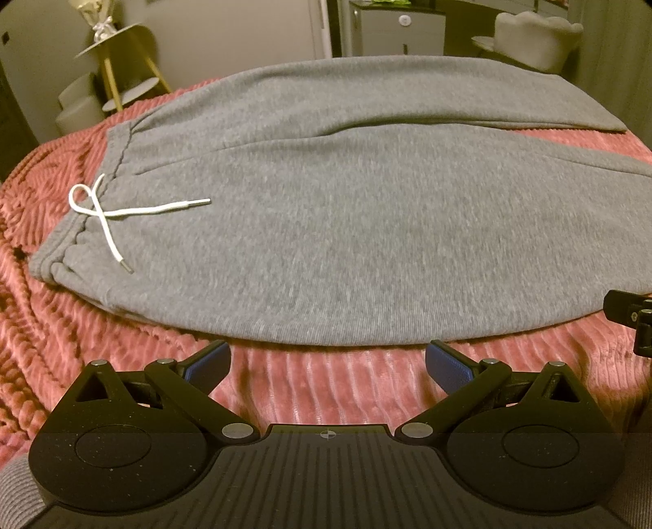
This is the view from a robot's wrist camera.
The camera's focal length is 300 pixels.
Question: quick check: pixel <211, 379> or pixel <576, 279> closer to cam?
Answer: Pixel <211, 379>.

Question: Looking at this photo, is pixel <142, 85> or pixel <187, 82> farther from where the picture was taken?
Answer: Pixel <187, 82>.

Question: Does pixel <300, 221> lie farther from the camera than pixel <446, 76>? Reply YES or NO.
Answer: NO.

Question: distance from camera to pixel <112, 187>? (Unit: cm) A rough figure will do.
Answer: 25 centimetres.

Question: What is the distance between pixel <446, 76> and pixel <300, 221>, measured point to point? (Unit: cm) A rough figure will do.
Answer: 32 centimetres.

